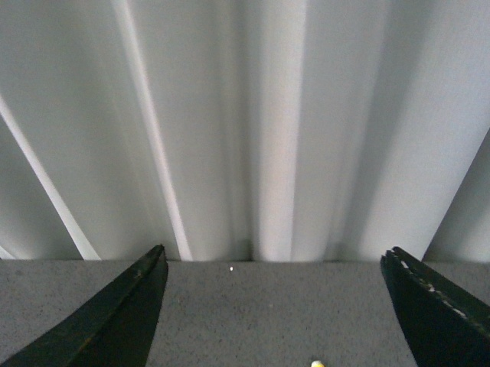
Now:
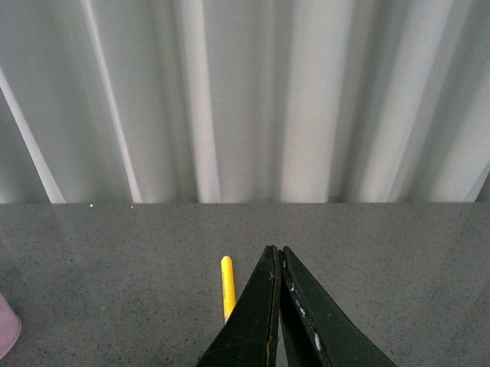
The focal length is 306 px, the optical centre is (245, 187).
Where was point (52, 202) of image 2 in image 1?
[85, 258]
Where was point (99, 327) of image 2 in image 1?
out of view
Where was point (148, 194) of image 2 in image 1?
[200, 251]
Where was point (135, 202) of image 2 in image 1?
[184, 259]
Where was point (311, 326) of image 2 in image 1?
on the gripper
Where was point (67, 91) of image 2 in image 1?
[96, 137]
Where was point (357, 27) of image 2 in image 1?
out of view
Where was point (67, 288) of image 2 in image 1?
out of view
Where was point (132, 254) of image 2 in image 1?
[193, 352]
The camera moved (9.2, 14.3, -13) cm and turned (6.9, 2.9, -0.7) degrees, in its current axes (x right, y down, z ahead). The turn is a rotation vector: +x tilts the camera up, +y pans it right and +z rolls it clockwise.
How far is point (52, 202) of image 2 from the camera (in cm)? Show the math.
Match in image 1: (85, 258)
Lens distortion: small
With the camera's turn undone = (85, 258) rotated by (-6.9, -2.9, 0.7) degrees = (57, 299)
Disparity in y = 299 - 202 = 97 px
Pixels from centre = 299 - 187 = 112 px
Depth = (focal length * move down - pixels from centre * move ahead) / disparity = (306 * 14.3 - 112 * (-13)) / 97 = (4375.8 - (-1456)) / 97 = 5831.8 / 97 = 60.1 cm
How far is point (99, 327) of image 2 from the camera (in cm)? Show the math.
Match in image 1: out of view, so can't triangulate
Depth by eye ~ 37.0 cm
